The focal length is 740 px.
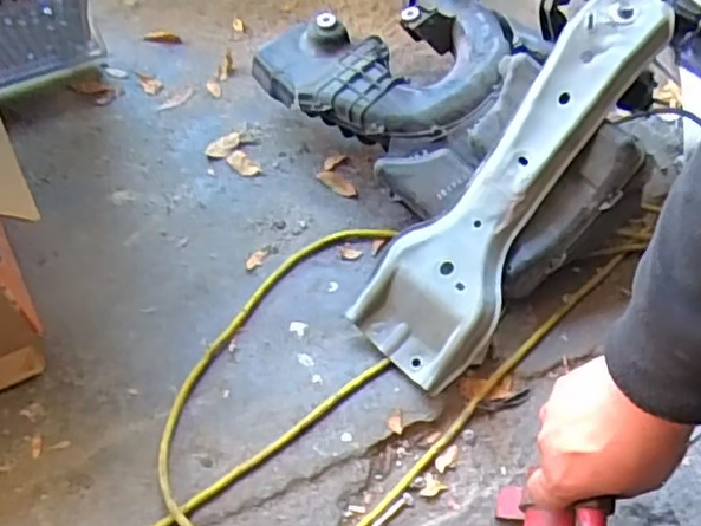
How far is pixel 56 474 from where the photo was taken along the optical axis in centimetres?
67.0

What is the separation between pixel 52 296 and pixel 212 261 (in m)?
0.162

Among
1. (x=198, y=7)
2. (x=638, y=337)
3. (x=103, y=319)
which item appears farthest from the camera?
(x=198, y=7)

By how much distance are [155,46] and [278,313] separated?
420 mm

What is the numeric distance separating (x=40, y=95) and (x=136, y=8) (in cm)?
18.3

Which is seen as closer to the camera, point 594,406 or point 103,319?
point 594,406

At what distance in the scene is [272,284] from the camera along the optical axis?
2.554 ft

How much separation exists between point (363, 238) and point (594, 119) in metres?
0.268

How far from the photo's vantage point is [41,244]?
80.7 centimetres

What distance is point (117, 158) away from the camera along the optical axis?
2.852ft

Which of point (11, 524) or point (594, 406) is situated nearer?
point (594, 406)

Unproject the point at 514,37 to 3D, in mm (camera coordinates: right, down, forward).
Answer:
(179, -244, 803)

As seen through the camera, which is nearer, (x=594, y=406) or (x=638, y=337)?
(x=638, y=337)

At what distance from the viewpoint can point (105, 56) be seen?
3.048 ft

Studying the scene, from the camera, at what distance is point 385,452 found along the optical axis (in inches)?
26.60

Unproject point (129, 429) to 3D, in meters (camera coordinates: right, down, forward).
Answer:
(-0.203, 0.154, 0.696)

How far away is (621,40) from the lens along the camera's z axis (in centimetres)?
68.6

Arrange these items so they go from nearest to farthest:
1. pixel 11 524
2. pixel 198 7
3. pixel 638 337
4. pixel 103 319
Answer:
pixel 638 337
pixel 11 524
pixel 103 319
pixel 198 7

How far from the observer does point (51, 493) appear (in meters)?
0.659

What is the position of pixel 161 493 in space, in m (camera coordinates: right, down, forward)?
(-0.162, 0.199, 0.645)

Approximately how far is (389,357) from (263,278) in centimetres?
16.3

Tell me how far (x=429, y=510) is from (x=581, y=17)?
48.0 cm

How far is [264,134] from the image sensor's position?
0.893 metres
